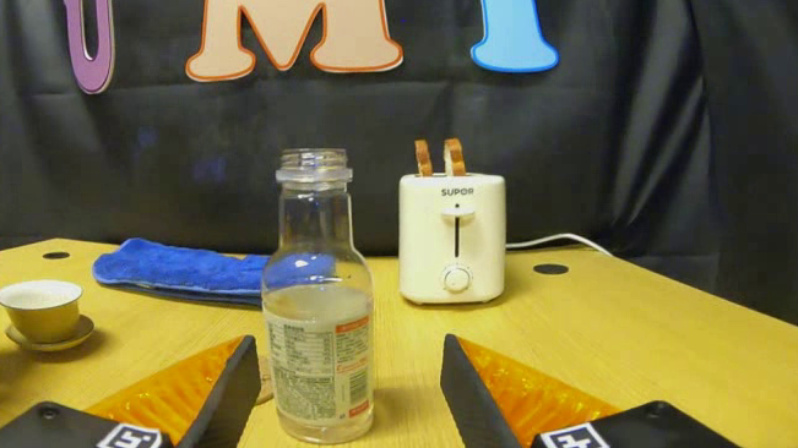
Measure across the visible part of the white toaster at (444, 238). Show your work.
Actual size ≈ 13.8 cm
Edge pixels: (398, 238), (505, 238)
Size in the image = 505 - 398 = 107 px
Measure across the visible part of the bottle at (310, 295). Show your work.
Actual size ≈ 6.2 cm
Edge pixels: (262, 296), (373, 295)
Size in the image = sqrt((373 - 262)^2 + (296 - 295)^2) = 111 px
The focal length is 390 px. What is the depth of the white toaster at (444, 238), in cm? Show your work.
Depth = focal length * actual size / size in the image = 390 * 13.8 / 107 = 50.3 cm
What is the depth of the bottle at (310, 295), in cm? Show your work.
Depth = focal length * actual size / size in the image = 390 * 6.2 / 111 = 21.8 cm
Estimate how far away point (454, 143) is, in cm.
57.0
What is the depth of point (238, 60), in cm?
69.5
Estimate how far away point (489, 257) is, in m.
0.457
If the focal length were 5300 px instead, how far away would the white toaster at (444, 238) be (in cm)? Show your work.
Depth = focal length * actual size / size in the image = 5300 * 13.8 / 107 = 683.6 cm
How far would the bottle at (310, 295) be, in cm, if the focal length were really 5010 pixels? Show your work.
Depth = focal length * actual size / size in the image = 5010 * 6.2 / 111 = 279.8 cm
